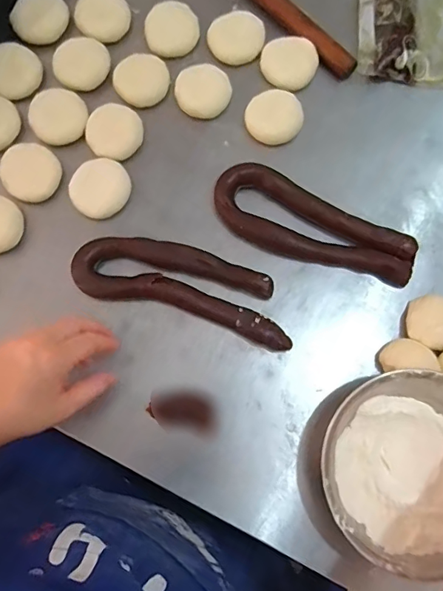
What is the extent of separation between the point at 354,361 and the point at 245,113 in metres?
0.323

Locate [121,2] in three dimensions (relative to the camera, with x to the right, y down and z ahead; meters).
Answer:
(-0.126, -0.368, 0.595)

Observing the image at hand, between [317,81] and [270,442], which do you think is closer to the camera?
[270,442]

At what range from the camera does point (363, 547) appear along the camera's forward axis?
451mm

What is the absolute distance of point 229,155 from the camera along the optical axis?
576 millimetres

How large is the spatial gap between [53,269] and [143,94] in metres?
0.241

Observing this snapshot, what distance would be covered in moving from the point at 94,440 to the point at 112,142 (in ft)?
1.122

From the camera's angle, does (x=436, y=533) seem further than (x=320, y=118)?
No

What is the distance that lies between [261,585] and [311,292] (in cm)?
32.7

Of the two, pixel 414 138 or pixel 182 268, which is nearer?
pixel 182 268

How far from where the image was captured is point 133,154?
572mm

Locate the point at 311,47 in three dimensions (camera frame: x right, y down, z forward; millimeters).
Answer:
(110, -304, 580)

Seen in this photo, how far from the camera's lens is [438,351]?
1.717 feet

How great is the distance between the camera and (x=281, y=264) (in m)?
0.554

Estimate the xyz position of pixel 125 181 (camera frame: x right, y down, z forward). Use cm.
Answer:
(-11.1, -13.3, 55.1)

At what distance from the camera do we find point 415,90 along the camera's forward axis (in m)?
0.611

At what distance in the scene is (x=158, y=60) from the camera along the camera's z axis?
59.6 centimetres

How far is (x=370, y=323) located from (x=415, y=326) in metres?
0.048

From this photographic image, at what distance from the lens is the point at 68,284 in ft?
1.769

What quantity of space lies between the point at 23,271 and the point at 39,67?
0.256 m

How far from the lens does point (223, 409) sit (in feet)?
1.723
